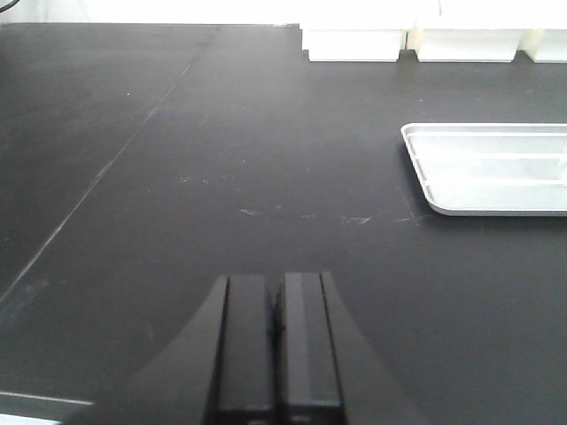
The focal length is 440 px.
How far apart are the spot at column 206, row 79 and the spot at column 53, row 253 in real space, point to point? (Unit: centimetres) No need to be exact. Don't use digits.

Thirty-six centimetres

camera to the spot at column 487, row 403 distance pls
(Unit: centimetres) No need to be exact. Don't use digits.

Twenty-three centimetres

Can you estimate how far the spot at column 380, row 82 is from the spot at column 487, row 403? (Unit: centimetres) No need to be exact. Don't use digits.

Forty-four centimetres

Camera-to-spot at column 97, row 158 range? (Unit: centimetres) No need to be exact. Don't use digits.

Forty-four centimetres

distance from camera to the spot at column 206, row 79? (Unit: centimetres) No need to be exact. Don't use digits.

Sixty-one centimetres

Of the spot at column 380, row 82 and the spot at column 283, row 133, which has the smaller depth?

The spot at column 283, row 133

